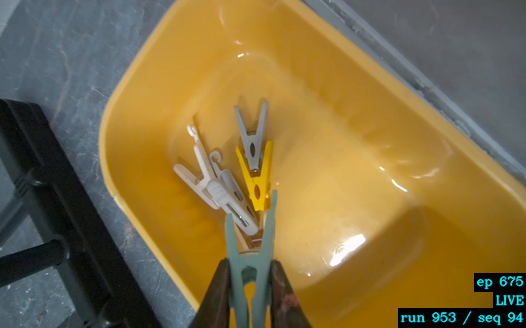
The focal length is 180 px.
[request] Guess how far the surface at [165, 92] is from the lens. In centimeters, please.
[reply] 15
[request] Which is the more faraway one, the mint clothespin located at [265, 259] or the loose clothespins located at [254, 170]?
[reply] loose clothespins
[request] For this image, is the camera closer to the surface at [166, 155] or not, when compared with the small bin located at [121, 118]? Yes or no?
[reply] no
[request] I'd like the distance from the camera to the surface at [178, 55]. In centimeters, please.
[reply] 14
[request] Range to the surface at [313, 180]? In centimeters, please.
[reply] 16
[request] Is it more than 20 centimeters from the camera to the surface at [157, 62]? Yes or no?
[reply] no
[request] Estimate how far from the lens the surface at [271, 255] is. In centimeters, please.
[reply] 10
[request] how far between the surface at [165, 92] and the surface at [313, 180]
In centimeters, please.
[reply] 14
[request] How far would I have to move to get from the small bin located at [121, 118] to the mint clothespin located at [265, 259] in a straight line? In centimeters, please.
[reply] 14
